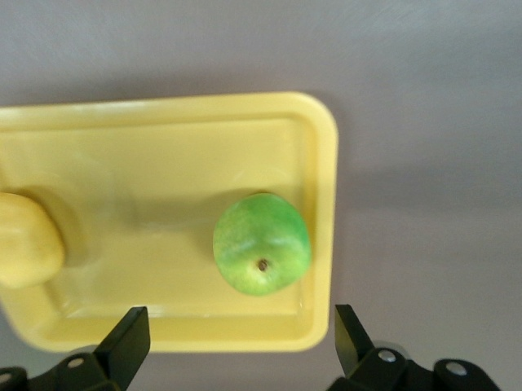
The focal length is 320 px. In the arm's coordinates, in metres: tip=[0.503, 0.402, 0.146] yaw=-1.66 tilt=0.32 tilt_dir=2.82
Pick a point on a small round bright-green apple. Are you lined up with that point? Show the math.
Small round bright-green apple: at (262, 240)
Spot straight below the gripper: (254, 237)
Gap right in the picture ~ 0.005 m
Gap up in the picture ~ -0.002 m
Picture right, in the arm's axes = (cos(yaw), sin(yaw)) = (cos(-1.66), sin(-1.66)) = (-0.089, -0.996)
Picture up, in the arm's axes = (-sin(yaw), cos(yaw)) = (0.996, -0.089)
Move = gap right * picture right + gap up * picture up = 0.005 * (-0.089, -0.996) + (-0.002) * (0.996, -0.089) = (-0.002, -0.005) m
Goal = tip + move = (0.503, 0.402) + (-0.002, -0.005) = (0.501, 0.397) m
Distance to move = sqrt((-0.002)**2 + (-0.005)**2) = 0.005 m
Lined up (within 0.02 m)? 0.005 < 0.02, so yes
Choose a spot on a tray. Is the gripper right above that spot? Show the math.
Tray: at (134, 178)
Spot straight below the gripper: (254, 237)
Gap right in the picture ~ -0.113 m
Gap up in the picture ~ 0.021 m
Picture right, in the arm's axes = (cos(yaw), sin(yaw)) = (cos(-1.66), sin(-1.66)) = (-0.089, -0.996)
Picture up, in the arm's axes = (-sin(yaw), cos(yaw)) = (0.996, -0.089)
Move = gap right * picture right + gap up * picture up = -0.113 * (-0.089, -0.996) + 0.021 * (0.996, -0.089) = (0.031, 0.111) m
Goal = tip + move = (0.503, 0.402) + (0.031, 0.111) = (0.534, 0.513) m
Distance to move = sqrt(0.031**2 + 0.111**2) = 0.115 m
Lined up (within 0.02 m)? 0.115 >= 0.02, so no
